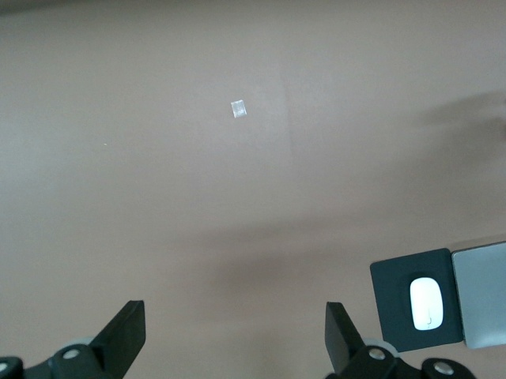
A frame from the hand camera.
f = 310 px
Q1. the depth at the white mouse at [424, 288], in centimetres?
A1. 61.3

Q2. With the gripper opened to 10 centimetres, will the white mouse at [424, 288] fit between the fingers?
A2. Yep.

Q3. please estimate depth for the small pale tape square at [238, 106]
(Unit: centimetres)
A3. 59.6

